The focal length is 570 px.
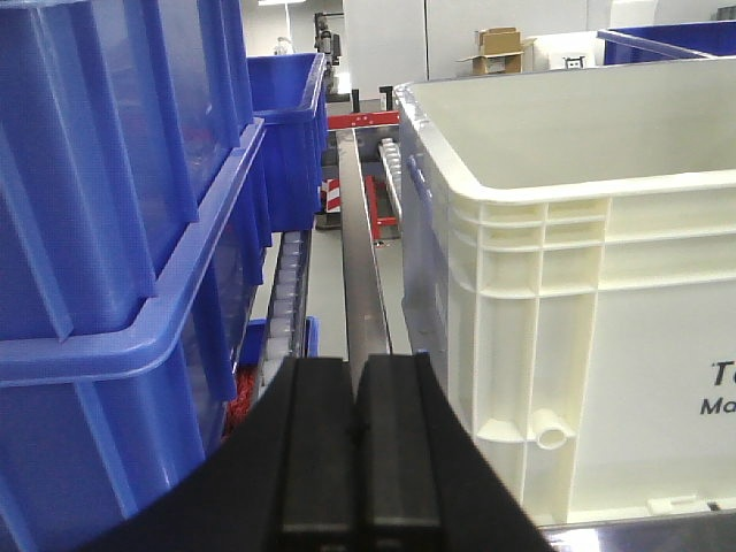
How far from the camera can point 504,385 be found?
293 mm

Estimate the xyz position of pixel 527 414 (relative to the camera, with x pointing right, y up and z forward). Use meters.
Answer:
(0.091, -0.085, 0.295)

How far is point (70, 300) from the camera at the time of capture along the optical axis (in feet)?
0.84

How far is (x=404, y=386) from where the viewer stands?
10.1 centimetres

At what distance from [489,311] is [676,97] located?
0.37 metres

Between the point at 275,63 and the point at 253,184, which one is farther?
the point at 275,63

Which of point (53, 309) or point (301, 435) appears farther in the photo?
point (53, 309)

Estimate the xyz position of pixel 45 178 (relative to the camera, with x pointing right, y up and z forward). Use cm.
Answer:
(-12.4, 2.9, 23.3)

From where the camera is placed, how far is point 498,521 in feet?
0.23

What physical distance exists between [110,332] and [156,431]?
62 millimetres

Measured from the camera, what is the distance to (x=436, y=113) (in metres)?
0.51

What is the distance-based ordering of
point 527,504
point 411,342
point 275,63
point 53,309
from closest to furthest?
1. point 53,309
2. point 527,504
3. point 411,342
4. point 275,63

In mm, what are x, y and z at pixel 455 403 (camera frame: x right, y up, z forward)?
(58, -85, 316)

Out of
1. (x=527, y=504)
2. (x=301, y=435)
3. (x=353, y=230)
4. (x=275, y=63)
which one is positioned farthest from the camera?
(x=275, y=63)

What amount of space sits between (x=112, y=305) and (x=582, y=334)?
0.733ft

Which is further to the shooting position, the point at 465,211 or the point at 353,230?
the point at 353,230

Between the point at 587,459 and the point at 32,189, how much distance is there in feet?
1.01

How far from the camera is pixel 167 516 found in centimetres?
6.8

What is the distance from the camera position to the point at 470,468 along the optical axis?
81 mm

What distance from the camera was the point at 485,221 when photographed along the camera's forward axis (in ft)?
0.81

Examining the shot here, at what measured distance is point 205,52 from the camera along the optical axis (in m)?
0.47

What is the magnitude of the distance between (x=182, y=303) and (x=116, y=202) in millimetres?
61

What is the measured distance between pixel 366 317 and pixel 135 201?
307mm
